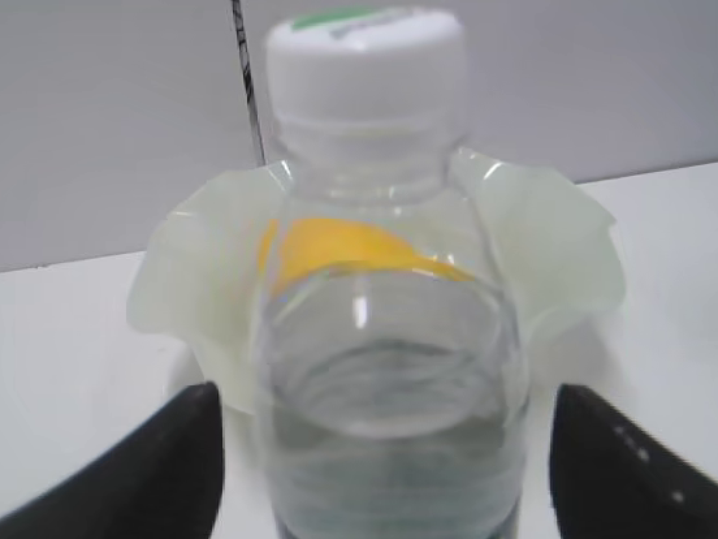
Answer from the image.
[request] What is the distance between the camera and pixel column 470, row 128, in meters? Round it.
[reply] The depth is 0.40m.
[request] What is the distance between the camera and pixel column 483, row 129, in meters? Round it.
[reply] The depth is 0.40m.
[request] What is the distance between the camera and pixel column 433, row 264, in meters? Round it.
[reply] The depth is 0.34m.
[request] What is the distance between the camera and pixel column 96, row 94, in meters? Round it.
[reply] The depth is 0.34m.
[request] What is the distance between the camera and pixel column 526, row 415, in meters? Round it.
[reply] The depth is 0.26m.
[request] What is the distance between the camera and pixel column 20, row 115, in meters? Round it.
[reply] The depth is 0.34m.
